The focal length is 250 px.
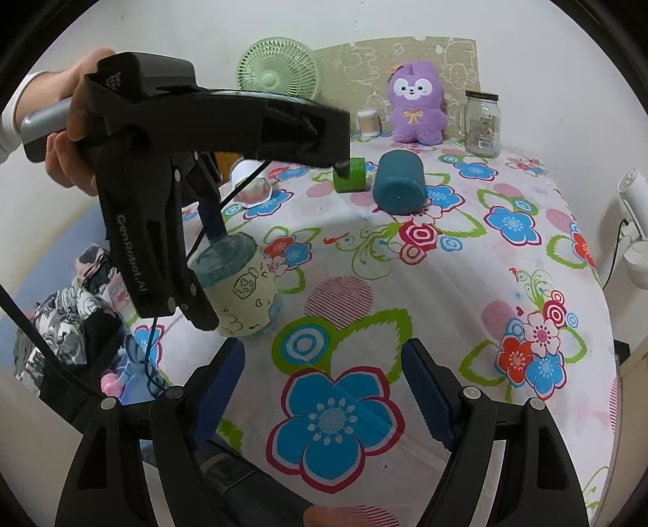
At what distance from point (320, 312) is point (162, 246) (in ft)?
0.466

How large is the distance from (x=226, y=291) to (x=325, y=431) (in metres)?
0.117

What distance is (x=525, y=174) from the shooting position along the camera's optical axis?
32.3 centimetres

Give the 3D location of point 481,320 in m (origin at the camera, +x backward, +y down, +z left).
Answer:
(-0.166, 0.035, -0.126)

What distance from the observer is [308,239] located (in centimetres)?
29.2

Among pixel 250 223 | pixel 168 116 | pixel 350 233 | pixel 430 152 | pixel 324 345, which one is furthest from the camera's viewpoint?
pixel 430 152

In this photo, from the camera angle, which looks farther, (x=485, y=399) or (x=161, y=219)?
(x=161, y=219)

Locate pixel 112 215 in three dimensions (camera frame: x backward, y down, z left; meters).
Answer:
(-0.069, -0.024, 0.081)

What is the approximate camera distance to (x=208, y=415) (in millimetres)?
70

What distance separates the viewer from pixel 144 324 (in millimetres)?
247

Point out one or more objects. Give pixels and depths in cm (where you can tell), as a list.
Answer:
- teal cylinder [399,186]: 26.2 cm
- floral cloth [465,262]: 21.2 cm
- small green block [354,176]
- cup [239,291]: 17.2 cm
- purple plush toy [416,106]: 43.0 cm
- green fan [277,68]: 40.1 cm

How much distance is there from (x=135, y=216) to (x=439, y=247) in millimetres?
251

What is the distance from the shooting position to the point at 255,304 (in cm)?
18.4

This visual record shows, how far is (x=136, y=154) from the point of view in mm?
66

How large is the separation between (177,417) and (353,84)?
2.492ft

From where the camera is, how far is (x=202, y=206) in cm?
17.5

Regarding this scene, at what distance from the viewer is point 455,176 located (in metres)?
0.343

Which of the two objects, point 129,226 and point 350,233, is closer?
point 129,226
